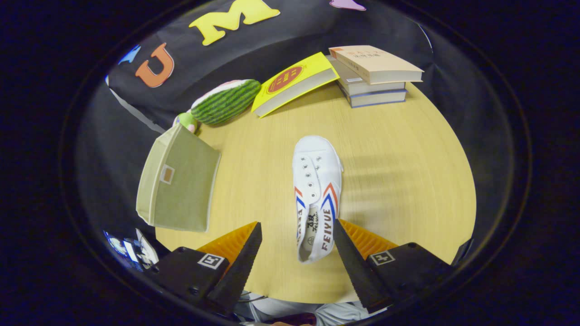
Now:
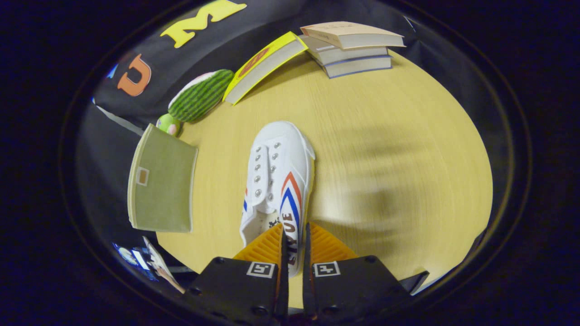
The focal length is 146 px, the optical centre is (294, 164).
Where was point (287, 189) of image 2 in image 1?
[327, 195]
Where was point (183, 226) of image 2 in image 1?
[200, 226]
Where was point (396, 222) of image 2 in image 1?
[393, 225]
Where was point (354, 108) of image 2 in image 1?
[370, 138]
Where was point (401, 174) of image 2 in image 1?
[399, 191]
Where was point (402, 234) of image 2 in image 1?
[397, 234]
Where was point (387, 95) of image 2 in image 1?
[396, 128]
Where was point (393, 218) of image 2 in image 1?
[391, 222]
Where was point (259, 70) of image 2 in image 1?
[292, 90]
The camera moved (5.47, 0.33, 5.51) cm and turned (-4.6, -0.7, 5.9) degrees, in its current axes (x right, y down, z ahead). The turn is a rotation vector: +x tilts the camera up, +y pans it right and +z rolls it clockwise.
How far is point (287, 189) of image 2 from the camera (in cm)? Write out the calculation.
Match in image 1: (327, 195)
Lens distortion: too large to triangulate
Depth by eye ≈ 14.4 cm
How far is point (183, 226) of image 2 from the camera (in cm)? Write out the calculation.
Match in image 1: (200, 226)
Lens distortion: too large to triangulate
Depth by eye ≈ 25.3 cm
